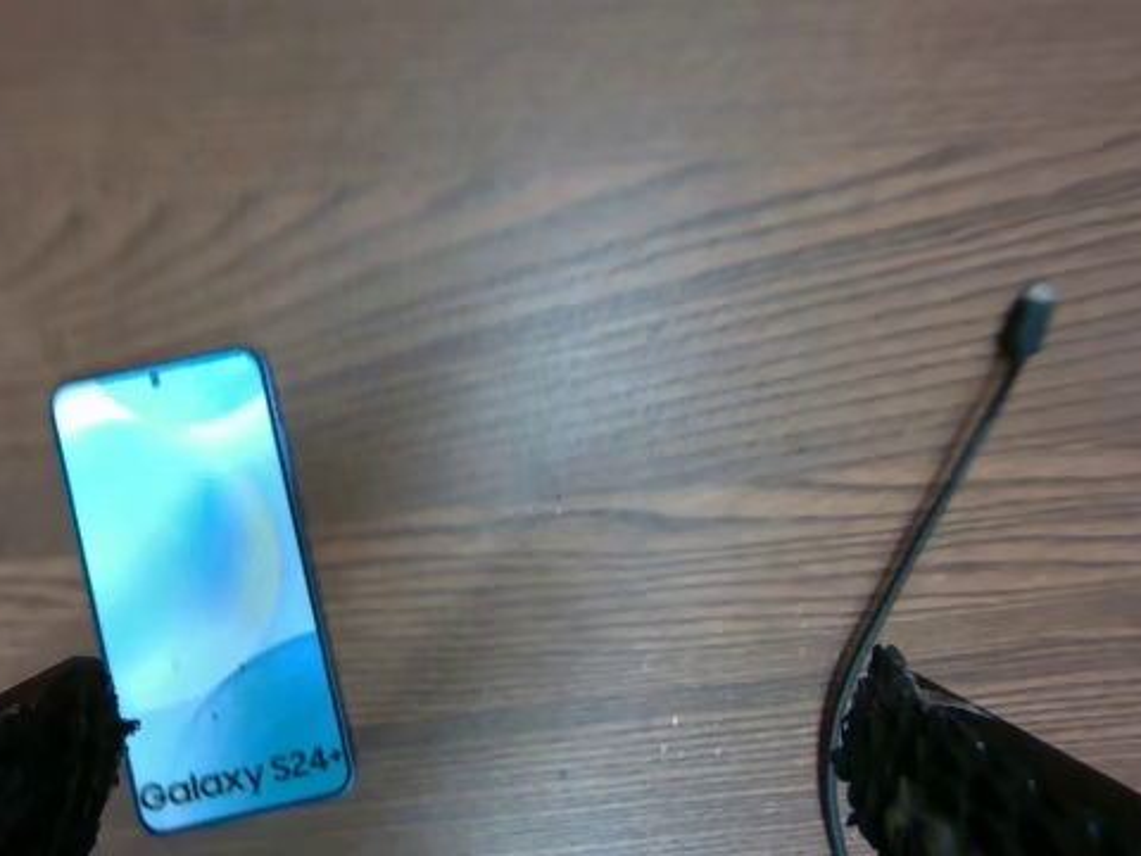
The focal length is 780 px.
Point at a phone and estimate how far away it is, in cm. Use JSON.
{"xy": [169, 429], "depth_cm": 26.2}
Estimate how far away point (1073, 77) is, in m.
0.30
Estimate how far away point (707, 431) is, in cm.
28.4
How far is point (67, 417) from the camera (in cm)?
26.1
